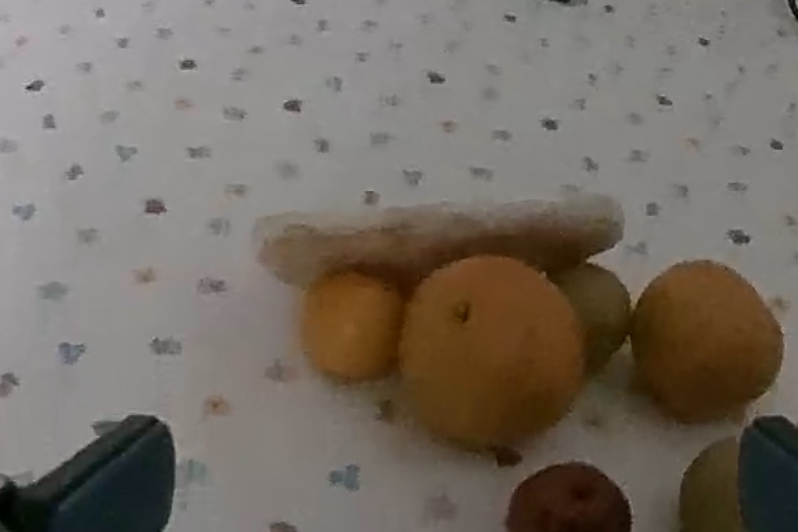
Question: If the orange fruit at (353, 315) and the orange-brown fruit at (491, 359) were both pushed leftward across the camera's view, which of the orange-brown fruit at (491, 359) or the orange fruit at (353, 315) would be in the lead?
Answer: the orange fruit

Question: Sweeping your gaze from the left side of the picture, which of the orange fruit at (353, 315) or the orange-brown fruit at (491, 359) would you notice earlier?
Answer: the orange fruit

